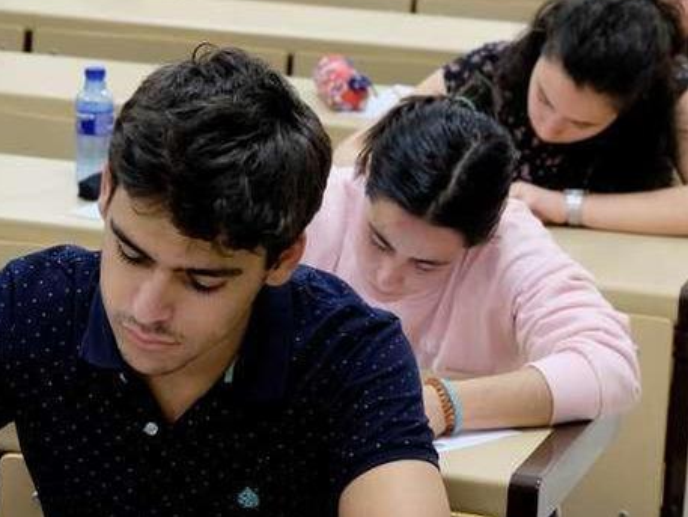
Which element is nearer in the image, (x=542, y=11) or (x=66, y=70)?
(x=542, y=11)

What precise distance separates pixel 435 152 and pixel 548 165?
0.89 meters

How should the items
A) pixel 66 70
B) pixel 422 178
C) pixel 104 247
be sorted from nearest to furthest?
pixel 104 247, pixel 422 178, pixel 66 70

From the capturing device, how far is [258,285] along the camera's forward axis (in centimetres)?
195

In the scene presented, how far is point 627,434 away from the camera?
3007 mm

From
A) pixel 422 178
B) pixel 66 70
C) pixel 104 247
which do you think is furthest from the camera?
pixel 66 70

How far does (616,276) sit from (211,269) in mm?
1285

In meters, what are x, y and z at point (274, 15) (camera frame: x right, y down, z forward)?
(-0.16, -0.57, 5.03)

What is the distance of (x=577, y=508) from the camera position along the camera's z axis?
121 inches

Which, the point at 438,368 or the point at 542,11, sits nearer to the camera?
the point at 438,368

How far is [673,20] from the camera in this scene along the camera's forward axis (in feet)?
10.7

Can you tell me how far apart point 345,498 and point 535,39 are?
1.40 metres

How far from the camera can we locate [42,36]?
16.2ft

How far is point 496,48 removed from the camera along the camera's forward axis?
3.42m

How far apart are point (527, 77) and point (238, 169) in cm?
149

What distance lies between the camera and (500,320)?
8.75 feet

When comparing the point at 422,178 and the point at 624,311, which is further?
the point at 624,311

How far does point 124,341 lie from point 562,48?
1.33 meters

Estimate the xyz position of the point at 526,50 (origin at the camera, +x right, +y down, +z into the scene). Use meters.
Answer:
(0.28, -0.32, 3.29)

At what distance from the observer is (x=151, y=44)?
482cm

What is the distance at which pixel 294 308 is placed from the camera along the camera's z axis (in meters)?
2.07

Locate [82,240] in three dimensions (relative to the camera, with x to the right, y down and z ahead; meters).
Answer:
(-0.39, -0.03, 3.16)

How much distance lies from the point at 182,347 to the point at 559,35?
4.46 feet
